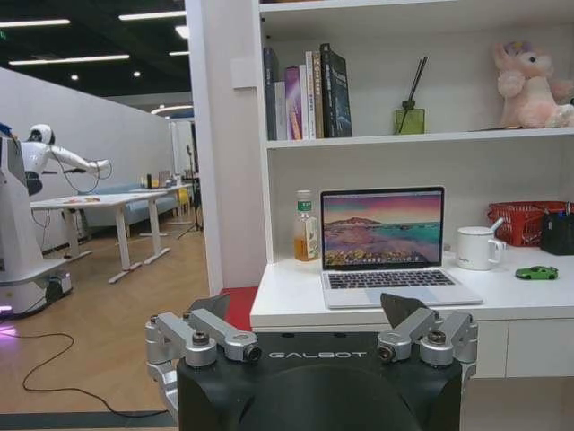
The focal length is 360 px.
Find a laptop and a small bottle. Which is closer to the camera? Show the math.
Laptop: at (381, 233), depth ≈ 86.5 cm
Small bottle: at (306, 224), depth ≈ 99.1 cm
Compare the depths: 86.5 < 99.1
Closer: laptop
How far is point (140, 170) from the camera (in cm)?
653.4
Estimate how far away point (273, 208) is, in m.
1.085
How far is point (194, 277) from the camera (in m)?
3.288
